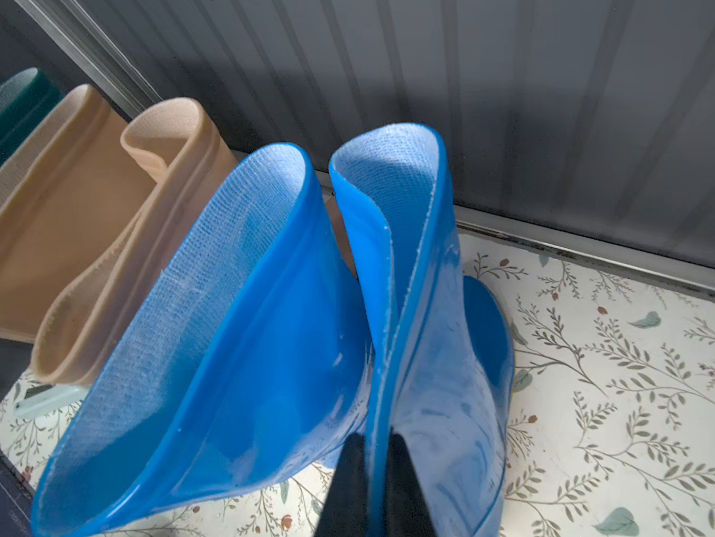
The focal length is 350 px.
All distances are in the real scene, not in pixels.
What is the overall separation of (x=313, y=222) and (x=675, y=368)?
355mm

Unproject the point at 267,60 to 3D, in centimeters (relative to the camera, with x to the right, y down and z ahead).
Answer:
(-10.2, -22.2, 40.2)

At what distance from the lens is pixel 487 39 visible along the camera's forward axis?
0.260 meters

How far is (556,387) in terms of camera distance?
0.328m

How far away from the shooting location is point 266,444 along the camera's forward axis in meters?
0.176

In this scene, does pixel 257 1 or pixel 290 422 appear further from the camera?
pixel 257 1

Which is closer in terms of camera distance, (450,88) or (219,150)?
(219,150)

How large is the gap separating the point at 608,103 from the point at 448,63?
0.130m

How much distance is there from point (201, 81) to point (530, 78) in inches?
17.33

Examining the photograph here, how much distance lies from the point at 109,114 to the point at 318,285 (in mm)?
225

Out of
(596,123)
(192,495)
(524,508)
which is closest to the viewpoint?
(192,495)

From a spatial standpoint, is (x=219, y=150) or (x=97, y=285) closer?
(x=97, y=285)

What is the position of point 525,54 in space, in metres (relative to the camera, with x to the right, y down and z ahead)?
(0.129, -0.152, 0.256)

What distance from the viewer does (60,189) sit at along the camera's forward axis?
249 millimetres

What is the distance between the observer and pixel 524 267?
0.382 metres

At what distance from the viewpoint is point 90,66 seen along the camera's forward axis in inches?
21.39

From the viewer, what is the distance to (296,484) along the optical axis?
366 mm

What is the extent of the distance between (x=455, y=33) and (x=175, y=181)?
0.230m

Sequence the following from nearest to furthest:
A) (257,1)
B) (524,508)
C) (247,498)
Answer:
(524,508) < (257,1) < (247,498)

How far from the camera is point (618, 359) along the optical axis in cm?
32.2

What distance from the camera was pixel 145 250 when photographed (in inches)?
7.18

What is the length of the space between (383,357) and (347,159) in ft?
0.257

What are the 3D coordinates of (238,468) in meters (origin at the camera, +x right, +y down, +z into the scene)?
(-0.052, 0.083, 0.165)
